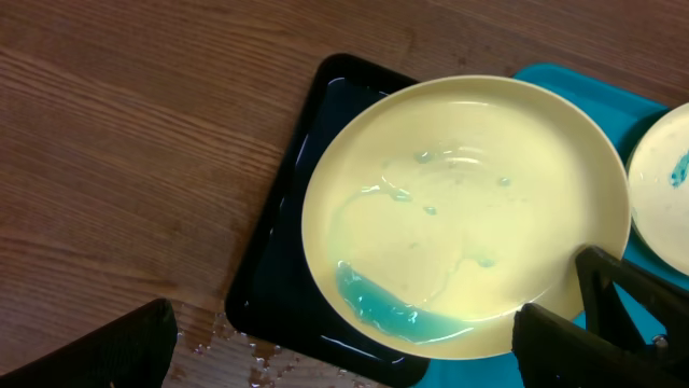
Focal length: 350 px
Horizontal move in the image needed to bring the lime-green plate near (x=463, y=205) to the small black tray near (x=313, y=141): left.
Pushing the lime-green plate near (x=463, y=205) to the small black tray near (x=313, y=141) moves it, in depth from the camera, farther
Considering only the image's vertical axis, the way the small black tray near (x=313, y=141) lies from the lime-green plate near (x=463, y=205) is up.
